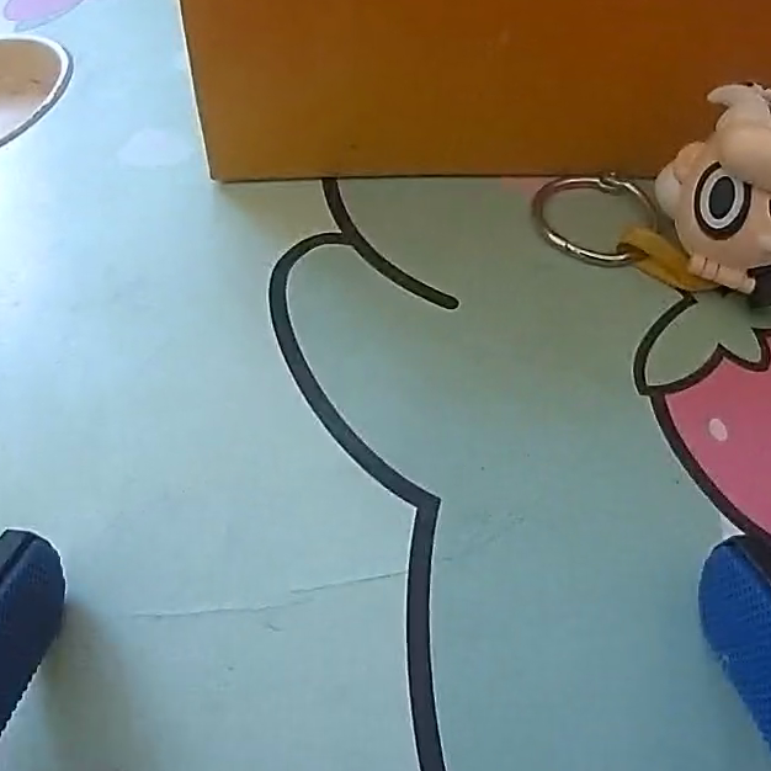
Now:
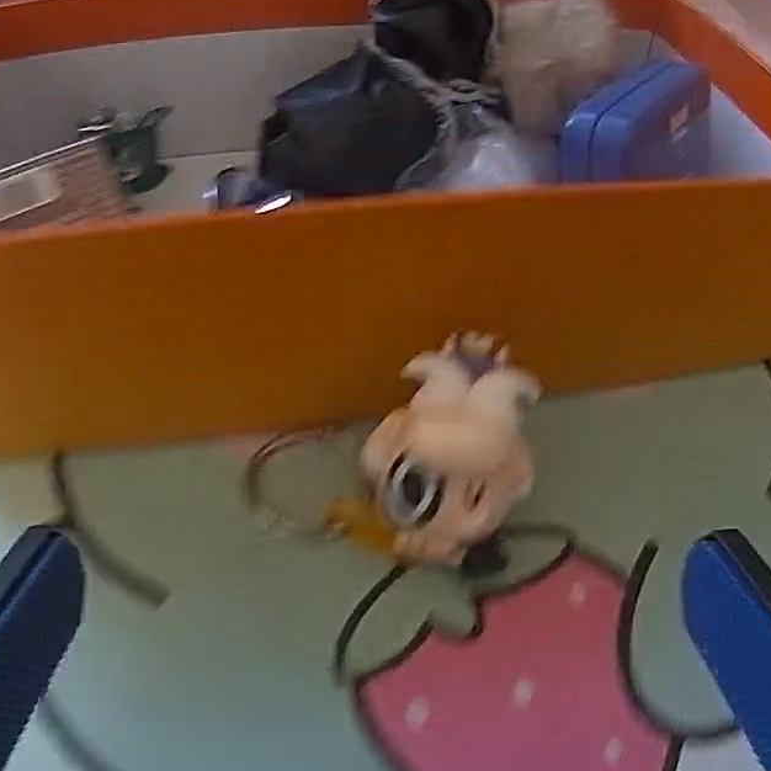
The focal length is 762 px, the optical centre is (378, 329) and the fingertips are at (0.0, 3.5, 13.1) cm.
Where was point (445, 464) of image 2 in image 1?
[755, 172]
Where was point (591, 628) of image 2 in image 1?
out of view
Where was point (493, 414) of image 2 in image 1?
out of view
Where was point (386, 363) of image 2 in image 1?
[664, 120]
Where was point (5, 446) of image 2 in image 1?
[271, 166]
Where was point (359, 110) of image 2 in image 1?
out of view
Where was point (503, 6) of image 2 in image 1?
out of view
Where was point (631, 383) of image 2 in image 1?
out of view
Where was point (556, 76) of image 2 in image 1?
out of view
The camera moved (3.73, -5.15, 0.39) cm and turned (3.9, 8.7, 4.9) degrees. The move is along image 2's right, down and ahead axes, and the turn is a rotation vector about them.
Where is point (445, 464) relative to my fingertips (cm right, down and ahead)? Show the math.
In image 1: (755, 172)
Lens distortion: too large to triangulate
Depth by eye ≈ 13.8 cm
Right of the camera = (x − centre x) × depth / focal length = (445 − 378) × 13.8 / 762 = 1.2 cm
Down from the camera = (y − centre y) × depth / focal length = (464 − 329) × 13.8 / 762 = 2.4 cm
From the fingertips = (right, down, depth) − fingertips = (1.2, 2.4, 13.8) − (0.0, 3.5, 13.1) = (1.2, -1.1, 0.7) cm
Is that point where the fingertips would close? maybe
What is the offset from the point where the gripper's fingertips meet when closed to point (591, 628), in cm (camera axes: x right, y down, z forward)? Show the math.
In image 1: out of view, so can't triangulate
Depth by eye ≈ 14.9 cm
Right of the camera ≈ 4.6 cm
Down from the camera ≈ 6.4 cm
From the fingertips = (right, down, depth) − fingertips = (4.6, 6.4, 14.9) − (0.0, 3.5, 13.1) = (4.6, 2.9, 1.8) cm
Is that point where the fingertips would close? no
